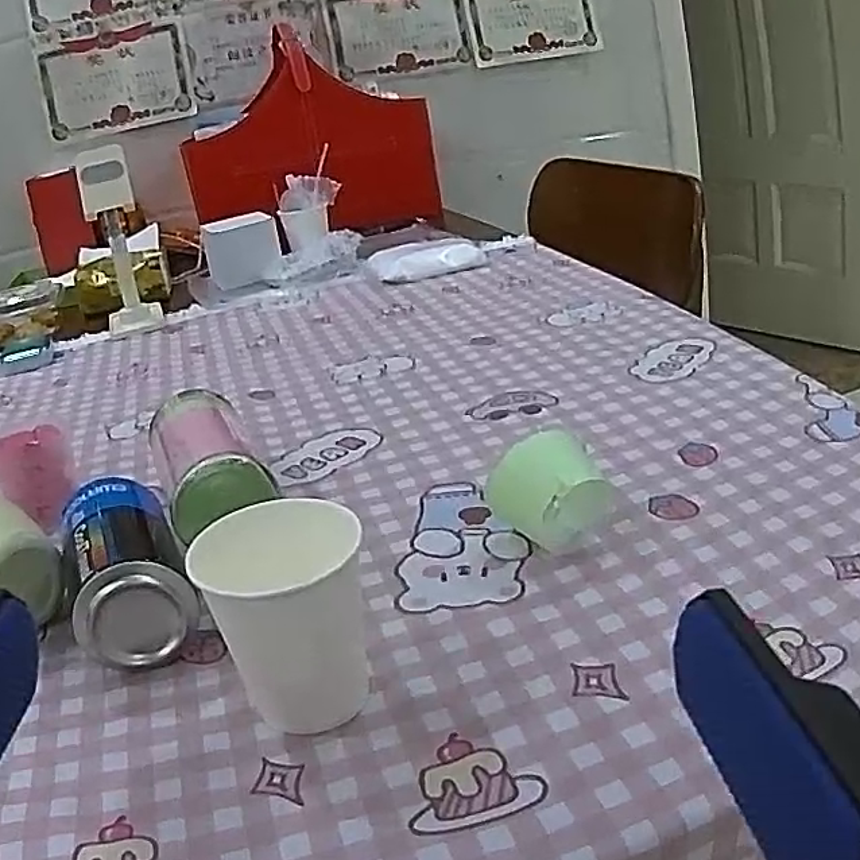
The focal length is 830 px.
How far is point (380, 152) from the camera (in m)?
1.364
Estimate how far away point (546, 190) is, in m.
1.326
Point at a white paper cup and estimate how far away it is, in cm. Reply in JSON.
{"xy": [270, 570], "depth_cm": 33.9}
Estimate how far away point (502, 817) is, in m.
0.280
